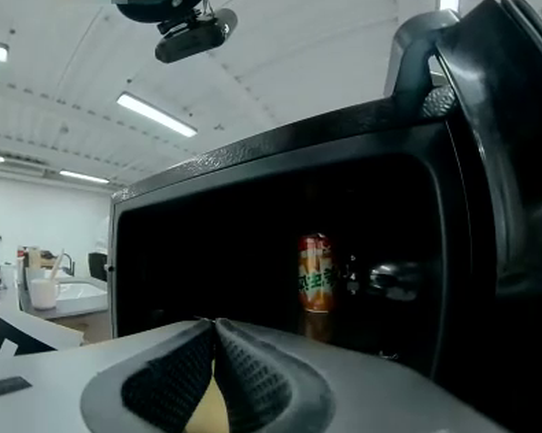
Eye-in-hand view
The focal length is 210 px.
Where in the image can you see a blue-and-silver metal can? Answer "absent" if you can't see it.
absent
Of the two, the spot at pixel (294, 103) and the spot at pixel (209, 76), which one is farther back?
the spot at pixel (294, 103)
The orange can at pixel (316, 271) is how far from the spot at pixel (301, 136) in cm? A rough figure will do. Say it as you would aloud. Answer "absent" if you can't see it.
twenty-four centimetres
